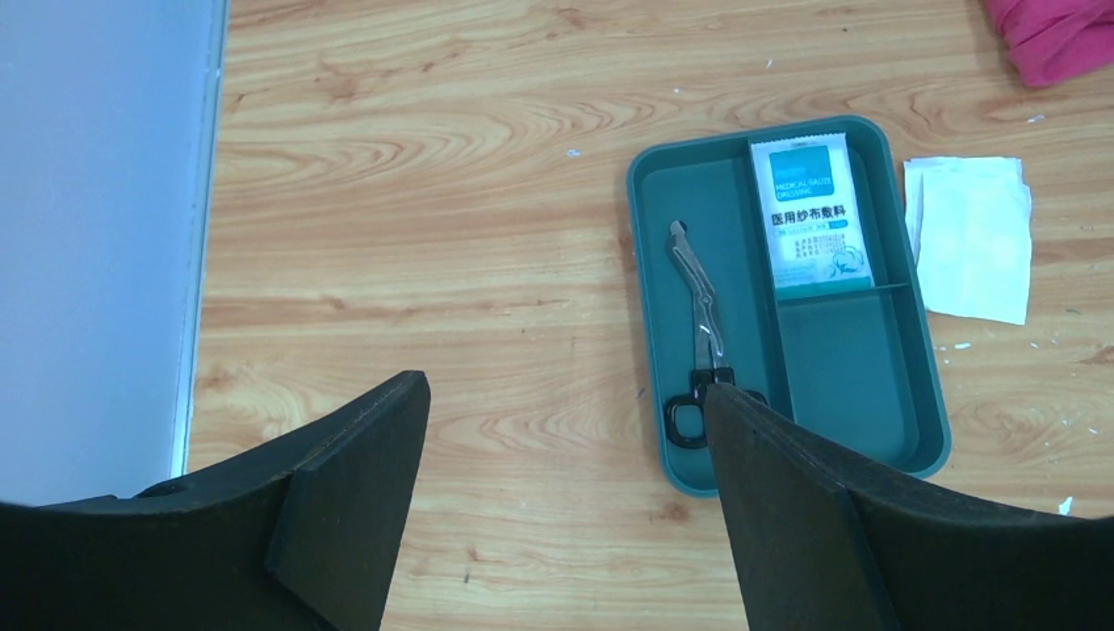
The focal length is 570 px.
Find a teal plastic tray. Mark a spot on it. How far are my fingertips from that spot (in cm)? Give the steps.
Where the fingertips would meet: pixel (564, 392), depth ≈ 14.9 cm
Teal plastic tray: pixel (829, 351), depth ≈ 34.5 cm
Ahead = object depth − fingertip depth = 34.5 − 14.9 = 19.6 cm
Right of the fingertips ≈ 16.1 cm
Down from the fingertips ≈ 0.0 cm
Straight-line distance = √(ahead² + right² + down²) = √(19.6² + 16.1² + 0.0²) = 25.4 cm
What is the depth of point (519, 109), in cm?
40.8
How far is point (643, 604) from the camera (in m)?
0.340
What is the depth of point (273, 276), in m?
0.418
